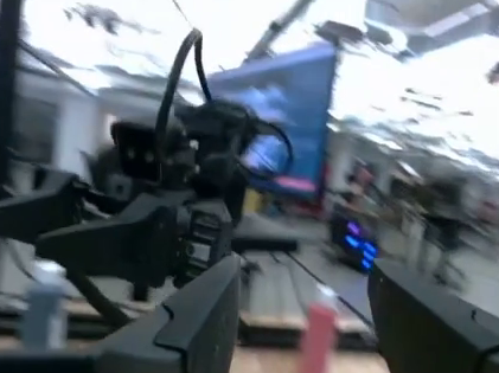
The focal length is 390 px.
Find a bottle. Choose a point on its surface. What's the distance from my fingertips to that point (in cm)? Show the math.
Where the fingertips would meet: at (306, 273), depth ~ 10.9 cm
Bottle: at (320, 335), depth ~ 60.1 cm
Forward = object depth - fingertip depth = 60.1 - 10.9 = 49.2 cm
Right of the fingertips ~ 6.9 cm
Down from the fingertips ~ 18.1 cm
Distance = sqrt(forward**2 + right**2 + down**2) = sqrt(49.2**2 + 6.9**2 + 18.1**2) = 52.9 cm
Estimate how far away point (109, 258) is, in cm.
22.1
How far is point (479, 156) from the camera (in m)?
5.417
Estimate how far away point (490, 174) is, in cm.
544.5
